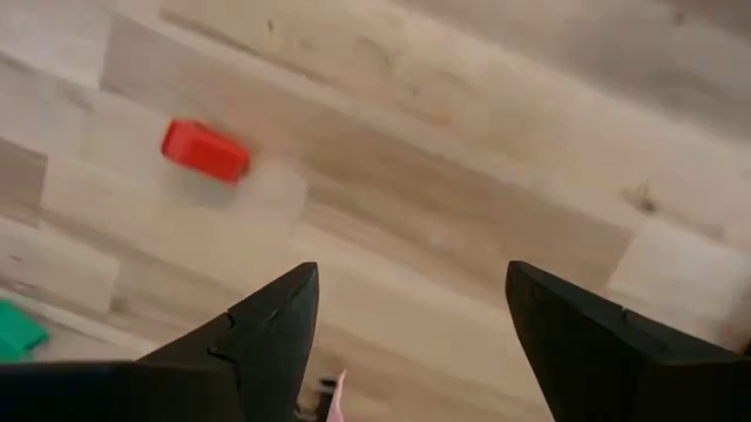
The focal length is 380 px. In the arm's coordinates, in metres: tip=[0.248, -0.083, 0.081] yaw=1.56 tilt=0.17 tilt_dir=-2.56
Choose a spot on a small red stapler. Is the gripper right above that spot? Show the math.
Small red stapler: at (205, 150)
Spot straight below the gripper: (419, 208)
Offset right in the picture ≈ -0.103 m
Offset up in the picture ≈ 0.030 m
Picture right, in the arm's axes = (cos(yaw), sin(yaw)) = (cos(1.56), sin(1.56)) = (0.011, 1.000)
Picture up, in the arm's axes = (-sin(yaw), cos(yaw)) = (-1.000, 0.011)
Move = offset right × picture right + offset up × picture up = -0.103 × (0.011, 1.000) + 0.030 × (-1.000, 0.011) = (-0.031, -0.103) m
New position = tip + move = (0.248, -0.083) + (-0.031, -0.103) = (0.217, -0.186) m
Length of the move = √((-0.031)² + (-0.103)²) = 0.108 m
Lined up (within 0.02 m)? 0.108 ≥ 0.02, so no
